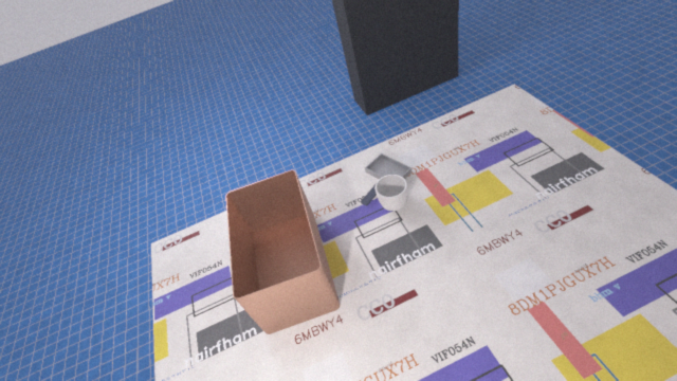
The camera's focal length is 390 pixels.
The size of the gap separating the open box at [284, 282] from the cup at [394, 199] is 14 cm.
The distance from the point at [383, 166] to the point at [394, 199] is 15 cm.
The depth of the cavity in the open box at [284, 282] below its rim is 14 cm.
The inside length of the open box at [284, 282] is 25 cm.
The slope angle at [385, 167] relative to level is 0 deg.
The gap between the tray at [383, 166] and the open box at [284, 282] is 17 cm.
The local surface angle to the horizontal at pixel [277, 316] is 90 deg.
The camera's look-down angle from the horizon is 46 deg.
